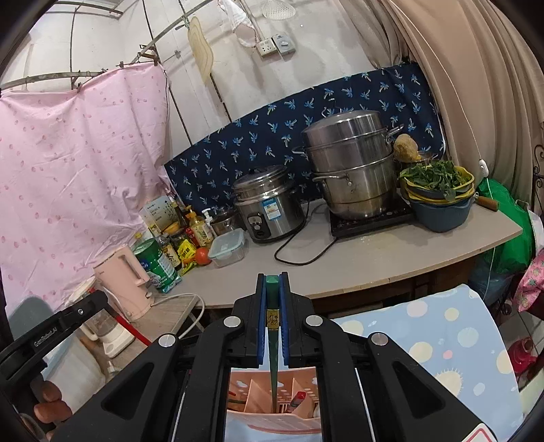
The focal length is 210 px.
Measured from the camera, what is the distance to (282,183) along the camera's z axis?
76.8 cm

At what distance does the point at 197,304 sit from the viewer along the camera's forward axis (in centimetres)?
60.8

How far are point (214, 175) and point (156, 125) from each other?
0.469 m

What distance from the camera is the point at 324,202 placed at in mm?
1028

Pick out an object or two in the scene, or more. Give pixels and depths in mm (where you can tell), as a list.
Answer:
- light blue dotted cloth [442,326]: 276 mm
- red chopstick [131,328]
- green chopstick [273,367]

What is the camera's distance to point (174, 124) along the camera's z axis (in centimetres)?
106.4

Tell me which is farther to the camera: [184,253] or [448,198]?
[184,253]

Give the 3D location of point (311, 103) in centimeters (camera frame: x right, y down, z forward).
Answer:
(16.4, -54.4, 79.4)

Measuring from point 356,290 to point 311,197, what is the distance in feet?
2.234

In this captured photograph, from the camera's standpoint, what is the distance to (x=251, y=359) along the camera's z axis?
0.061 m

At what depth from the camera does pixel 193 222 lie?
986mm

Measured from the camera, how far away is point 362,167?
1.739ft

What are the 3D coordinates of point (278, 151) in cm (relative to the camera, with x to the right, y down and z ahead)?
(2.2, -35.4, 92.9)

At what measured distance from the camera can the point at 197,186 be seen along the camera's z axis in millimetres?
1129

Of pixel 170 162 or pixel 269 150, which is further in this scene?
pixel 170 162

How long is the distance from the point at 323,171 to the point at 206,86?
87.0 centimetres

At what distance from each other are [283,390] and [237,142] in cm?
97.4

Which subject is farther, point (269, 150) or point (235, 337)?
point (269, 150)
